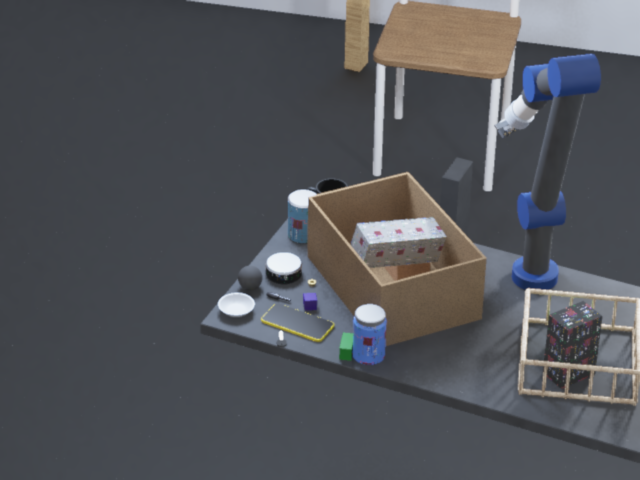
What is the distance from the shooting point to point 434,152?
6422mm

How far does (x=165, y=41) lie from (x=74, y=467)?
2391 mm

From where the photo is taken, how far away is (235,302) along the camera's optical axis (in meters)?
4.229

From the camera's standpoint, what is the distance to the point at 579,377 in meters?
4.017

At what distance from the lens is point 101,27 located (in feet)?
23.355

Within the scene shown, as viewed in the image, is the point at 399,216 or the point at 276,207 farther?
the point at 276,207

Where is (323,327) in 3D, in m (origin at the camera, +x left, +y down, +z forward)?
(-0.008, 0.196, 4.154)

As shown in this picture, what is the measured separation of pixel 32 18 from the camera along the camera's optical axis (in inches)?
282.26

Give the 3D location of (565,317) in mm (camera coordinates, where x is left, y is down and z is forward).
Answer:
(-522, 165, 3945)

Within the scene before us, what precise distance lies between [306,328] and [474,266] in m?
0.400

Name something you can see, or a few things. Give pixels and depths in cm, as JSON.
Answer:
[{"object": "box", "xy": [398, 242], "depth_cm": 416.9}, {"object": "jar", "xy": [369, 334], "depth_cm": 400.4}]

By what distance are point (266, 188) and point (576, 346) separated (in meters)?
2.415

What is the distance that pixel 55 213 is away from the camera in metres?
6.084

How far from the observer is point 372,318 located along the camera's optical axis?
4.000 meters

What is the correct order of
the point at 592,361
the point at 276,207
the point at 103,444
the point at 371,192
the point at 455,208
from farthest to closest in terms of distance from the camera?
the point at 276,207, the point at 455,208, the point at 103,444, the point at 371,192, the point at 592,361

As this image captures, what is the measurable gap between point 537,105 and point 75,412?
69.11 inches

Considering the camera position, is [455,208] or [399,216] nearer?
[399,216]

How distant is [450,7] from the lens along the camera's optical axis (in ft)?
20.727
